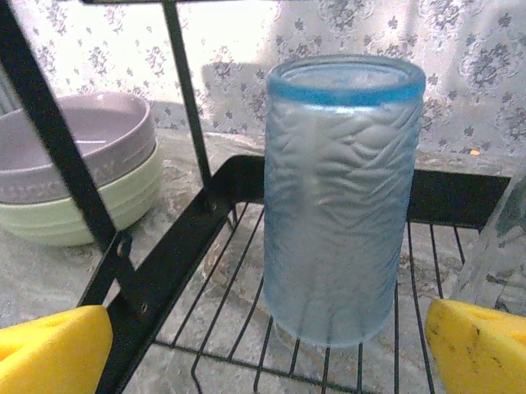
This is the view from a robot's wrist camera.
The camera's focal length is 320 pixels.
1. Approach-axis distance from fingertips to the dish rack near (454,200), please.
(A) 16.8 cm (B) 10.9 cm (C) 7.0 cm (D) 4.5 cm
(A)
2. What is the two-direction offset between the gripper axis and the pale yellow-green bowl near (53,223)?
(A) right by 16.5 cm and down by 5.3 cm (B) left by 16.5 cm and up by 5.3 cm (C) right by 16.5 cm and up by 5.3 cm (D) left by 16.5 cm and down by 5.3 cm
(D)
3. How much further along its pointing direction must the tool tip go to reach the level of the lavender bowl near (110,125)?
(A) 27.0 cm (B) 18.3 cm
(A)
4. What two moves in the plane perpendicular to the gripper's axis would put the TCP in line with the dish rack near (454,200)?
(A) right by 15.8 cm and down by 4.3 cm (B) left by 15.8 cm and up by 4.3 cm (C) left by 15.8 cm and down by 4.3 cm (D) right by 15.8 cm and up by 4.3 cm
(A)
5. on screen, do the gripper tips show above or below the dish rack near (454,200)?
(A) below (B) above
(A)
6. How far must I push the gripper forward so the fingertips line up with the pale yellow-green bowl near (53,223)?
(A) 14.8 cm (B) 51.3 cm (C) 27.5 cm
(A)
